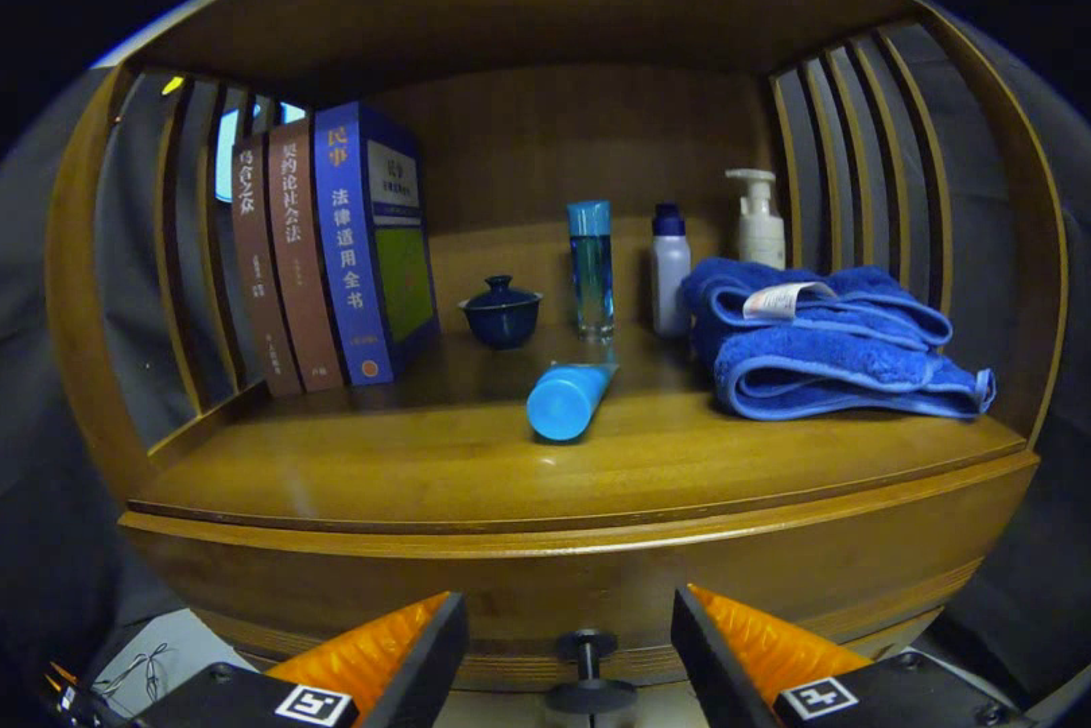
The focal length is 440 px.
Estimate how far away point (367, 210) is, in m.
0.273
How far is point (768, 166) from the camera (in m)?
0.371
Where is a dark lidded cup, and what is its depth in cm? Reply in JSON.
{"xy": [501, 310], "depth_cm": 34.4}
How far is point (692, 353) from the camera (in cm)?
32.9
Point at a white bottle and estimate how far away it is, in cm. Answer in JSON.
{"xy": [671, 270], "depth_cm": 34.3}
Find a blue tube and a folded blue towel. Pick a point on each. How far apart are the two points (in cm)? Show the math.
Blue tube: at (567, 399), depth ≈ 19.5 cm
Folded blue towel: at (826, 344), depth ≈ 18.2 cm
Gap across the image ≈ 12.8 cm
Depth gap = 19.5 - 18.2 = 1.3 cm
Straight-line distance = √(gap across the image² + depth gap²) = √(12.8² + 1.3²) = 12.9 cm
